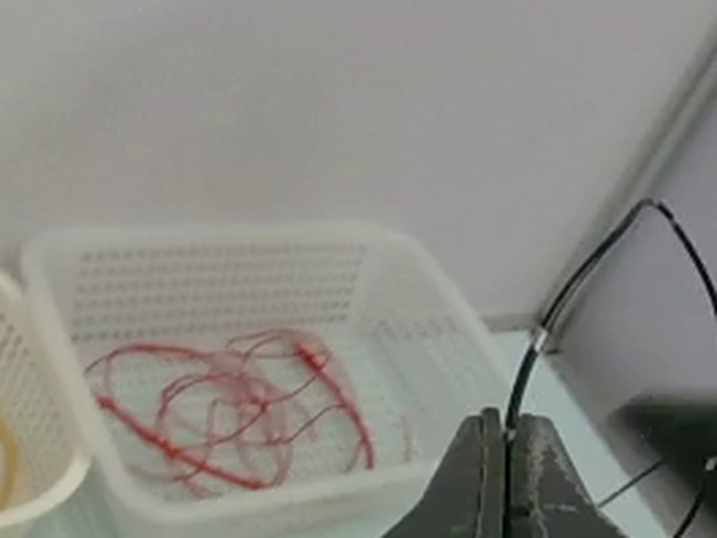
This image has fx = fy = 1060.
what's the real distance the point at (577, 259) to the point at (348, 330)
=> 28.5 cm
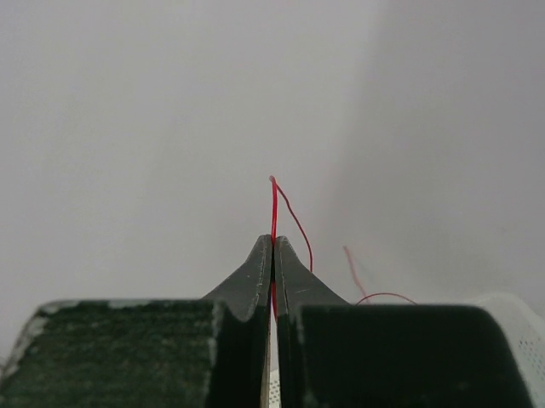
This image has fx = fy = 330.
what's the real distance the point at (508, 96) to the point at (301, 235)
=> 30.1 cm
